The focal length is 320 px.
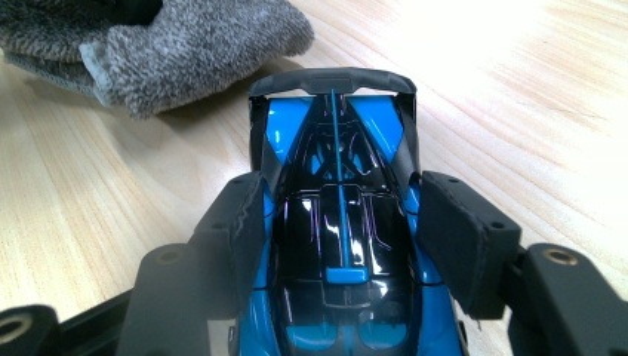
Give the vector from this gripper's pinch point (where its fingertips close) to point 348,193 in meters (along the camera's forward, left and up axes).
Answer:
(-0.023, -0.001, 0.002)

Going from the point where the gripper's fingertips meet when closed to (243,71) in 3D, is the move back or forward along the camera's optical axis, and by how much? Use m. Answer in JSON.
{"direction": "forward", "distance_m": 0.043}

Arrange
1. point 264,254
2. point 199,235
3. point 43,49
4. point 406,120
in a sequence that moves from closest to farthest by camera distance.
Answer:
1. point 199,235
2. point 264,254
3. point 406,120
4. point 43,49

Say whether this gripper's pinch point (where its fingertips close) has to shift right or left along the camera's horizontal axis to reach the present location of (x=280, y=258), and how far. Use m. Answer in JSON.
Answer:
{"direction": "left", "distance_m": 0.017}

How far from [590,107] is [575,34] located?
64 millimetres

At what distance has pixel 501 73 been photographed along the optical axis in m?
0.179

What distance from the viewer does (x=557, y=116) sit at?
160mm

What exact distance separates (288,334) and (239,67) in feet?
0.395

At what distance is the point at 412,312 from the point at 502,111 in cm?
13.0

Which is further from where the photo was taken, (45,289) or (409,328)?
(45,289)

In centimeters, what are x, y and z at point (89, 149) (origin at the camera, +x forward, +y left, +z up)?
(16.3, 11.4, 1.4)

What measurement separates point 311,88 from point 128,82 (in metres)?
0.072

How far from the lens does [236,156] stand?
15.5 centimetres

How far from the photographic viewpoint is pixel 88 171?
6.09 inches

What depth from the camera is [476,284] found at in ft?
0.218

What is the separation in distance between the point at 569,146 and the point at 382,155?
10.9 cm

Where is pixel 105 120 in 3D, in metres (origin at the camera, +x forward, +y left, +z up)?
(0.173, 0.112, 0.031)

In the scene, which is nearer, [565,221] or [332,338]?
[332,338]

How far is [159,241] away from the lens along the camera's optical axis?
13.3cm

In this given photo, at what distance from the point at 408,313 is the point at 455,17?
20.5 cm

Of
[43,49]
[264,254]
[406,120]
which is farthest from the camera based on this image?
[43,49]

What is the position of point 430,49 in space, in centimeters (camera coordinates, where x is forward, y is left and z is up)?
(19.3, -7.0, 7.7)

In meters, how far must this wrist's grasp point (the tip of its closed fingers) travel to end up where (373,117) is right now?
0.030

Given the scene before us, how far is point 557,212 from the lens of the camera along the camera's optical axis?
0.131 meters

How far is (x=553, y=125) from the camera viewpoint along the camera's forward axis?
15.7cm

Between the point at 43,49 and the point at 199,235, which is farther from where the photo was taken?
the point at 43,49

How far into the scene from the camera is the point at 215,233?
64mm
